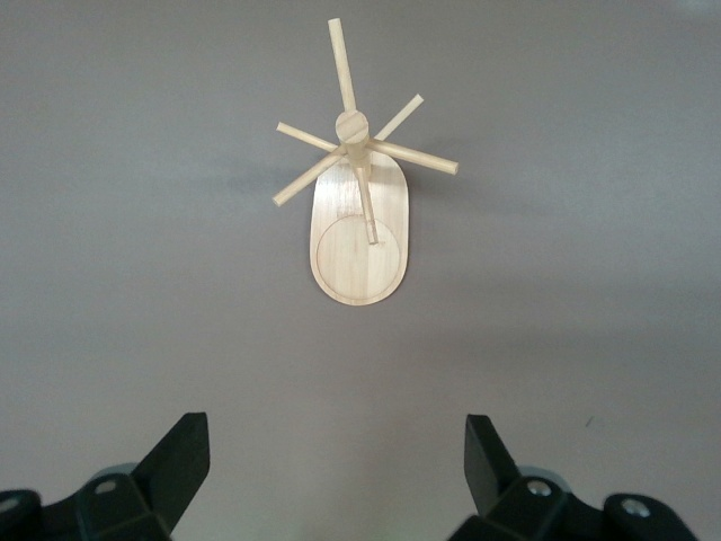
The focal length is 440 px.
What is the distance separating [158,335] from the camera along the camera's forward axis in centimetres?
64.5

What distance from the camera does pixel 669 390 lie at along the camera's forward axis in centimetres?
64.0

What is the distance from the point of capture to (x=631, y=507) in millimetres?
95

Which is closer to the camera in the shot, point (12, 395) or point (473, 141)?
point (473, 141)

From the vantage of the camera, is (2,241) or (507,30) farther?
(2,241)

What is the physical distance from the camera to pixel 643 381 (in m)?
0.639

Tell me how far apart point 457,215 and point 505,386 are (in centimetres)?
26.1

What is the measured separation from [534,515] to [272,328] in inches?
22.56

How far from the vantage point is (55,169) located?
617 millimetres

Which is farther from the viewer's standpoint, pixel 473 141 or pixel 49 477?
pixel 49 477

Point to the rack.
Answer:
(356,220)

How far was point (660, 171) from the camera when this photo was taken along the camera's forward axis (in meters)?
0.604

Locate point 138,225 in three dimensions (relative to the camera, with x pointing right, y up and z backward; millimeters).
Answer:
(-325, 71, -625)

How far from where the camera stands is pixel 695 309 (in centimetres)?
62.5

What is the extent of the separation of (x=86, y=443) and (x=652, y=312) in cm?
87.3

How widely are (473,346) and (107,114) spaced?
24.26 inches

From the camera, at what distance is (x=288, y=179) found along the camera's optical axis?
2.015 ft

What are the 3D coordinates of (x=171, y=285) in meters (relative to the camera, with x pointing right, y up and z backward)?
(-0.281, -0.015, -0.635)
